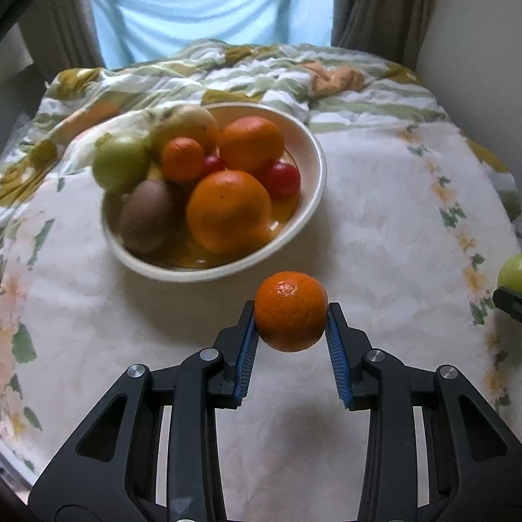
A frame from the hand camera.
**The small mandarin width?**
3.1 cm

**Tell me how far into the scene the small mandarin sits, measured from the camera.**
9.7 cm

**Distance between the floral tablecloth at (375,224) and the small mandarin at (290,310) please**
13.9 cm

